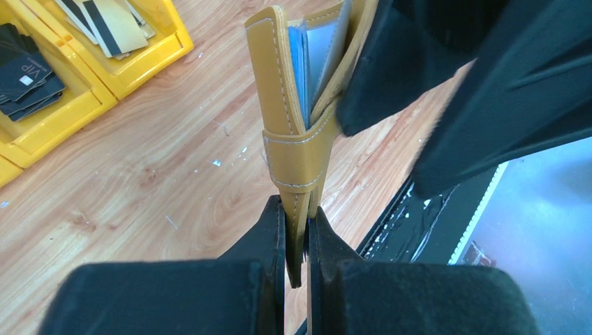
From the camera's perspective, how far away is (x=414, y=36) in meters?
0.11

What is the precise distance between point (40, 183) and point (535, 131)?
448 mm

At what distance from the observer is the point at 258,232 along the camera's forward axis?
0.333 ft

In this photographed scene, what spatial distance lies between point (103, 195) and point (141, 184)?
0.04 metres

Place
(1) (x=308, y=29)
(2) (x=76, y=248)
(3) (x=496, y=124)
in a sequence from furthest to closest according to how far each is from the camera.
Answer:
(2) (x=76, y=248)
(1) (x=308, y=29)
(3) (x=496, y=124)

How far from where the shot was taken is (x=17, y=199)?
0.33 meters

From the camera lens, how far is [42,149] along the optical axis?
32.2 centimetres

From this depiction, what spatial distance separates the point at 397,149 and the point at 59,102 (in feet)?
1.53

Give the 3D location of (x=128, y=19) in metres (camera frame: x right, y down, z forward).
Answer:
(-0.229, -0.200, 0.396)

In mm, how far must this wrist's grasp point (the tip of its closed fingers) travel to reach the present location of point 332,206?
289

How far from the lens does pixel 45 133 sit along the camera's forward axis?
0.32 meters

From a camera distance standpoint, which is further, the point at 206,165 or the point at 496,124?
the point at 206,165

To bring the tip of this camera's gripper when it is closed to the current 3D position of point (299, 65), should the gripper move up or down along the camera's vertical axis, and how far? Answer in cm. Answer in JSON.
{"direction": "up", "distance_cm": 5.2}

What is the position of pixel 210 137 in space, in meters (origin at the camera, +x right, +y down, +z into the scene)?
(-0.123, -0.044, 0.407)

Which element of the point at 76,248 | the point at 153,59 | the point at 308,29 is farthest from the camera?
the point at 153,59

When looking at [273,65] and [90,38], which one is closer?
[273,65]

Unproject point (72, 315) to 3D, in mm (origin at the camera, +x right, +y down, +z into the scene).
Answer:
(-24, 15, 31)

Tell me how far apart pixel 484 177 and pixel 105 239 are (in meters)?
0.58

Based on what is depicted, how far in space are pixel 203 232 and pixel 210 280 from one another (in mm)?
370

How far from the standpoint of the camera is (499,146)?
3.19 inches

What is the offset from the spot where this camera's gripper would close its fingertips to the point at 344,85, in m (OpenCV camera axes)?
(0.017, -0.050, -0.037)

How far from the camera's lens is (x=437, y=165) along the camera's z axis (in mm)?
79

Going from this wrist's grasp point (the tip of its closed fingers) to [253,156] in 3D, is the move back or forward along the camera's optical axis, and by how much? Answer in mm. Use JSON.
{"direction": "forward", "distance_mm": 268}

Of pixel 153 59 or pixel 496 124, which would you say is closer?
pixel 496 124

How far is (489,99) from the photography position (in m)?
0.07

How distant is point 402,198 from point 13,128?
0.51 metres

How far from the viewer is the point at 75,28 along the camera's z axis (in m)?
0.38
